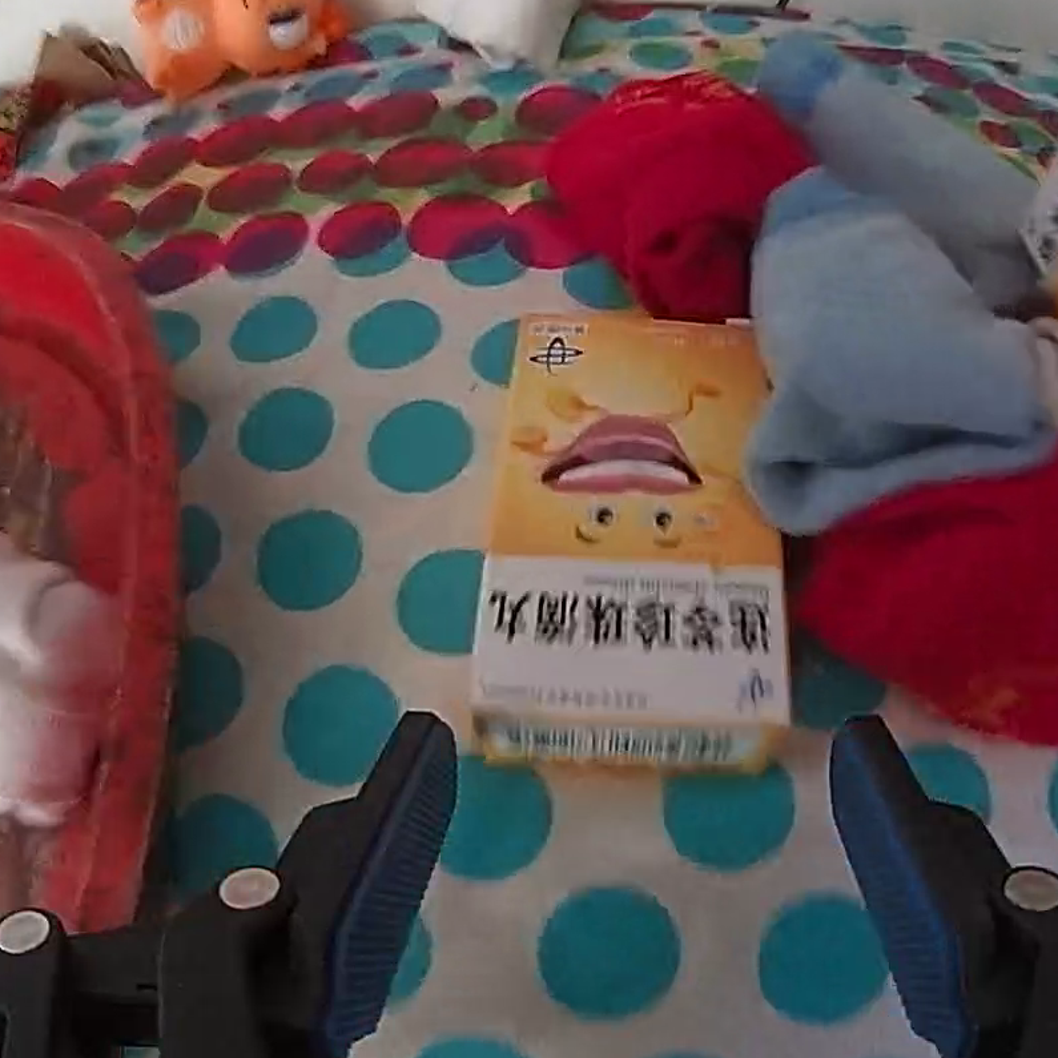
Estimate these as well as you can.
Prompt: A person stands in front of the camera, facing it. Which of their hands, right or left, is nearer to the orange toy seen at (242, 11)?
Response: right

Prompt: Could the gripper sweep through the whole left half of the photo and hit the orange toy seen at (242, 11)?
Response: yes

